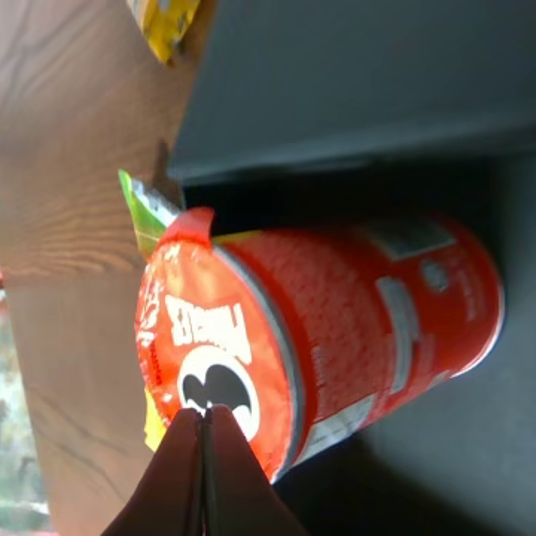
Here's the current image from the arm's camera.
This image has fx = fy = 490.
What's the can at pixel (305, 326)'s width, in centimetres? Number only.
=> 5.9
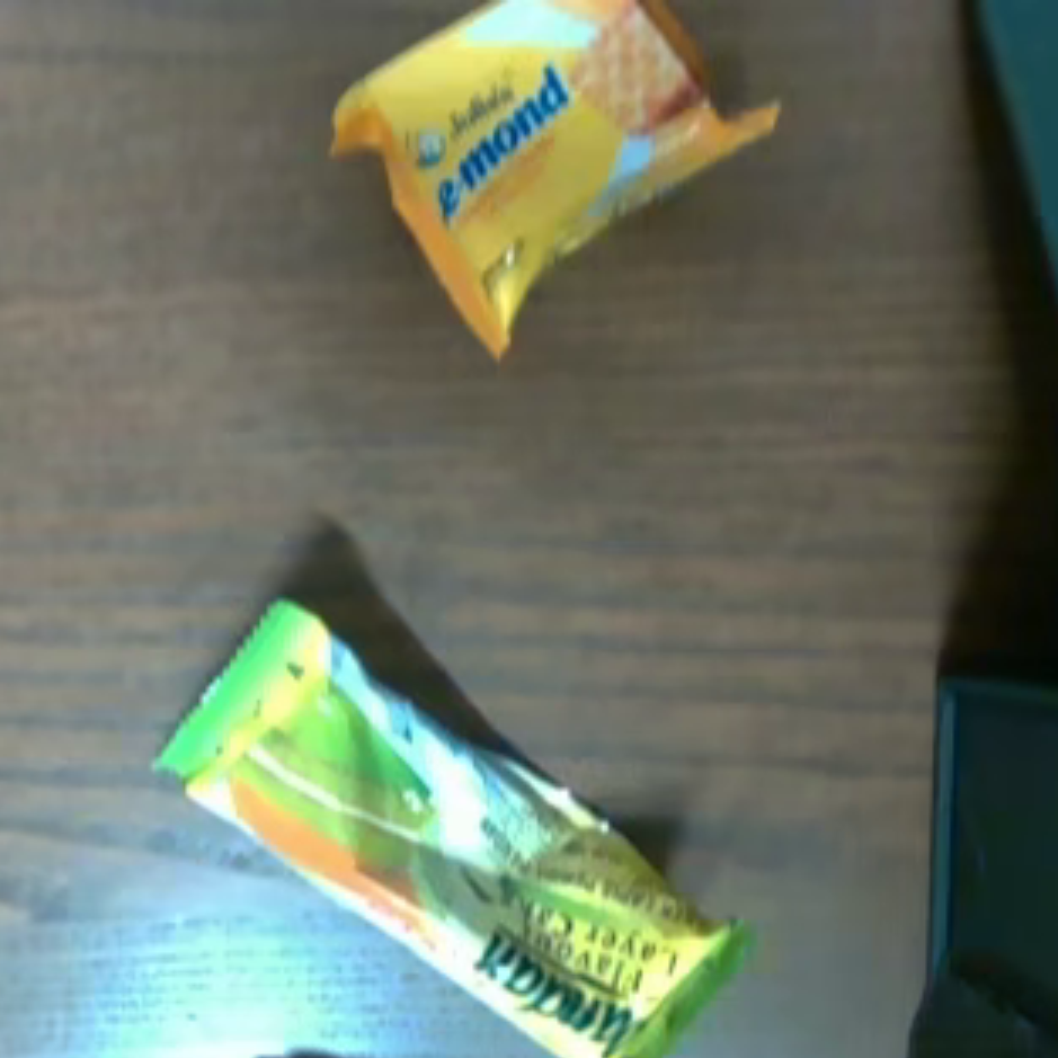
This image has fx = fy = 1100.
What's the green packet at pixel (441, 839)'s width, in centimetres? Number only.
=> 4.5
